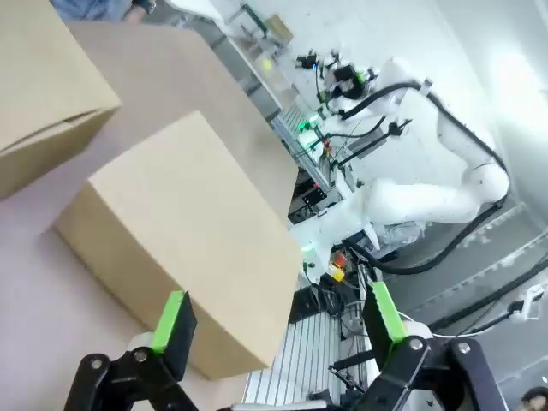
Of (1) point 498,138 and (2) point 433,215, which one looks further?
(1) point 498,138

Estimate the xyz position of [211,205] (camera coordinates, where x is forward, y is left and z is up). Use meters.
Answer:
(0.343, 0.069, 0.006)

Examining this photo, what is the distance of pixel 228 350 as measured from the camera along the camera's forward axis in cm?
28.2

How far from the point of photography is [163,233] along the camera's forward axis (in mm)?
260

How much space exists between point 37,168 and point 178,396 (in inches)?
10.23

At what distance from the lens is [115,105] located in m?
0.274

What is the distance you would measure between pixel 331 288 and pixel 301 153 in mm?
1159

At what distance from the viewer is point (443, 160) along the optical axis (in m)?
3.517

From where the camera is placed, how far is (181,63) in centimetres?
66.8

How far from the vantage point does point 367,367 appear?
0.811 meters

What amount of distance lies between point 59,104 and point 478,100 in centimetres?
410.7

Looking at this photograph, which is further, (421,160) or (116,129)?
(421,160)

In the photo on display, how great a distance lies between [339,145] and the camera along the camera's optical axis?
9.028 ft

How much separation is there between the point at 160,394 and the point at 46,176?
0.287 metres

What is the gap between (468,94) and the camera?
120.53 inches

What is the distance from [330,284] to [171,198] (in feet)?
2.842

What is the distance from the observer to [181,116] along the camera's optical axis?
55.4 cm

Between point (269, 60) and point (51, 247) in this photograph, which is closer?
point (51, 247)

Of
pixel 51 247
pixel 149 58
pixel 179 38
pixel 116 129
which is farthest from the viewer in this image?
pixel 179 38

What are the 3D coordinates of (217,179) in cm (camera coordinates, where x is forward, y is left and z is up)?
(38.2, 7.0, 3.8)

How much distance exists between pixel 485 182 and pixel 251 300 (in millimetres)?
812

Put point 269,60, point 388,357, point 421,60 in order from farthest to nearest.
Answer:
point 421,60 > point 269,60 > point 388,357

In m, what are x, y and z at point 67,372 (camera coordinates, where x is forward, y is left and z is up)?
(0.191, 0.171, -0.135)
